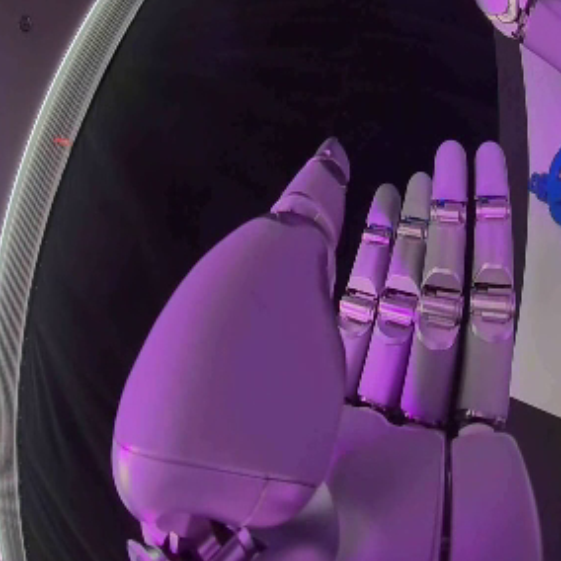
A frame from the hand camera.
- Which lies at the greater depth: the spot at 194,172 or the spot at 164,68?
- The spot at 164,68.
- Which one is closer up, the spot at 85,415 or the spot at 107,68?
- The spot at 85,415.
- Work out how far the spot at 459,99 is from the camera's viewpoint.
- 490 mm.
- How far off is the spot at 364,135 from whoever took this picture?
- 558 mm.
